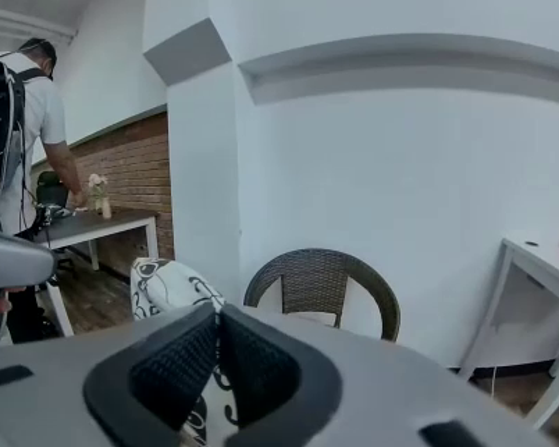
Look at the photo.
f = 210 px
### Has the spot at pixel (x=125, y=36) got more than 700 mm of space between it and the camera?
yep

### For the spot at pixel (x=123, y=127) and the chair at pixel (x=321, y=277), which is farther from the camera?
spot at pixel (x=123, y=127)

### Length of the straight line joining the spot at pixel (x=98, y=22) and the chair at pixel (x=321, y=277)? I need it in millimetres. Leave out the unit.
2832

